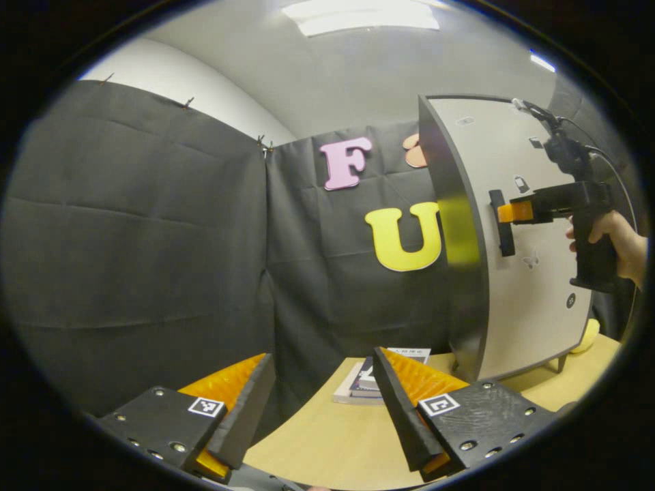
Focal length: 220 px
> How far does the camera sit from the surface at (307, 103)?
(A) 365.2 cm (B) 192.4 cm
(B)
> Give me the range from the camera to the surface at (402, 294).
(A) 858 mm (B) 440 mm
(A)
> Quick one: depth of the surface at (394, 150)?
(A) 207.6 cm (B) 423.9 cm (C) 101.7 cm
(C)
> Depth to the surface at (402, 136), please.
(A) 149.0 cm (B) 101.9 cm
(B)
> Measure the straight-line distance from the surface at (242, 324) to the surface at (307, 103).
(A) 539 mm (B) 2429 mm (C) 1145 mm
(B)
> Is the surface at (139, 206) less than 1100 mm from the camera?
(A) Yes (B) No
(A)
